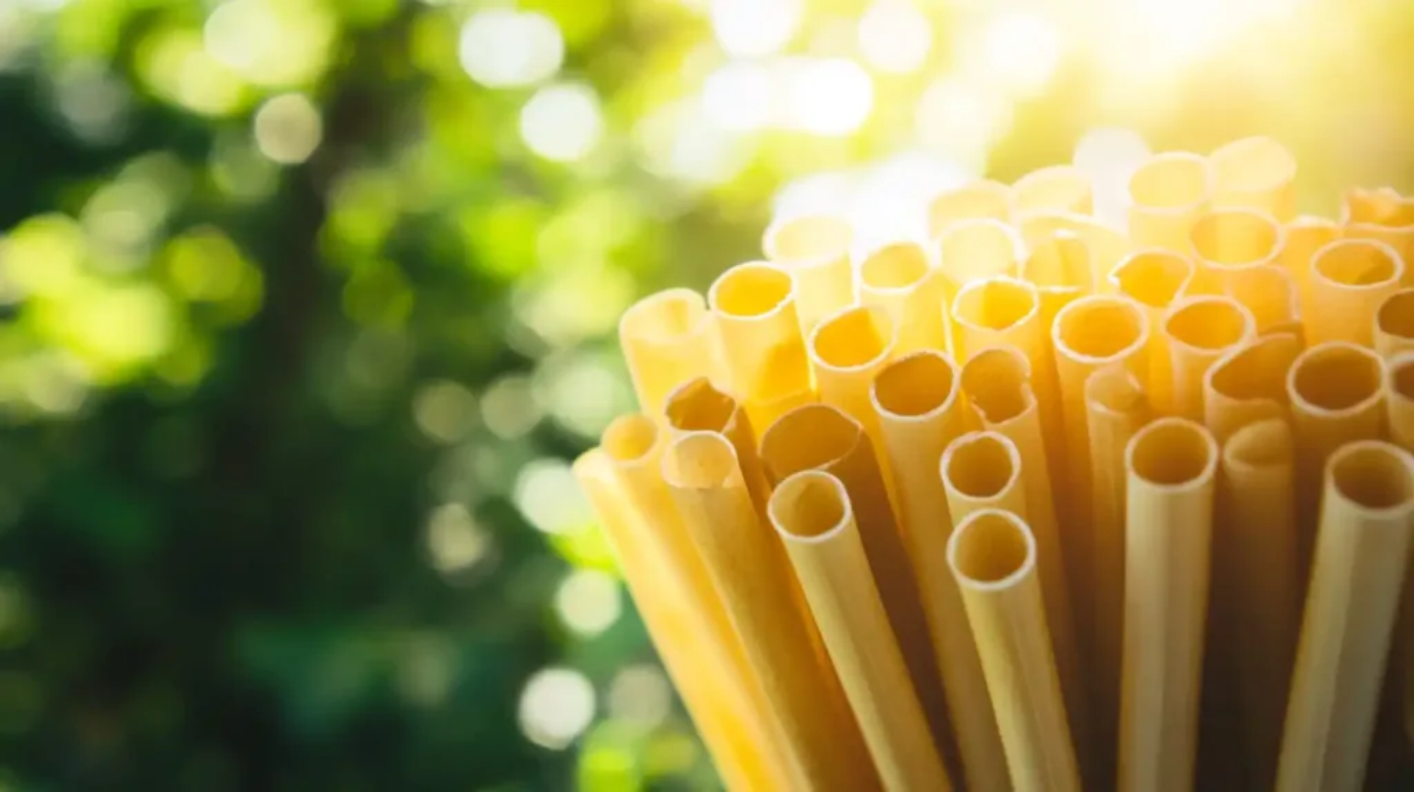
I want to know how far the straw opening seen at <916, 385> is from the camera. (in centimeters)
17.2 cm.
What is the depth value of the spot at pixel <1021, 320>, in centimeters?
17.3 cm.
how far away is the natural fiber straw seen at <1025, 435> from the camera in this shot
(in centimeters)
16.5 cm.
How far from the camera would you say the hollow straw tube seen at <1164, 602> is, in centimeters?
16.0 cm.
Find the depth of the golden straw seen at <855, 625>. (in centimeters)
16.7 cm.
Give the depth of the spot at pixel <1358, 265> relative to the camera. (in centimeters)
17.0 cm.
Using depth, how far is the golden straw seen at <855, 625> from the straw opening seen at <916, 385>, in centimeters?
2.1 cm.
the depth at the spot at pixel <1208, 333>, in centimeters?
16.9 cm.
